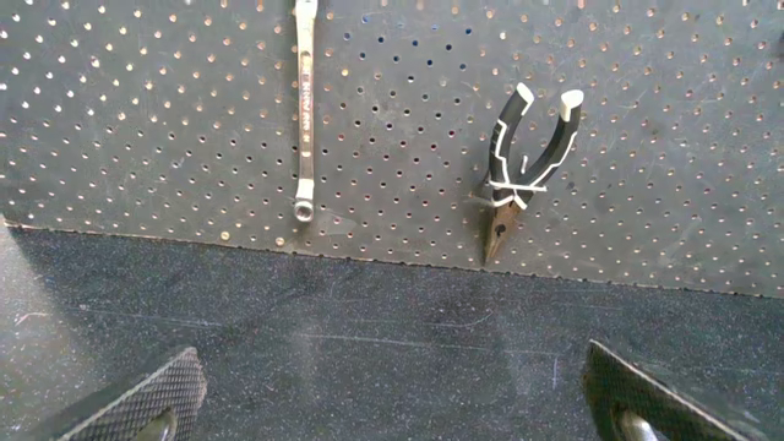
What is the lateral distance, with direction, from the gripper tips to the wrench located at 304,112? Reply in plain English.
The side-to-side move that centers the gripper on the wrench located at 304,112 is 77 millimeters left.

Determine the vertical component, in the gripper camera image, of the wrench located at 304,112's offset from the gripper's pointing line. Reply in plain English.
In the tool frame, the up-or-down offset from the tool line to the wrench located at 304,112 is 13 millimeters up.

If the gripper moves 100 millimeters in the direction it points, is it still short of the wrench located at 304,112, or not?
Yes

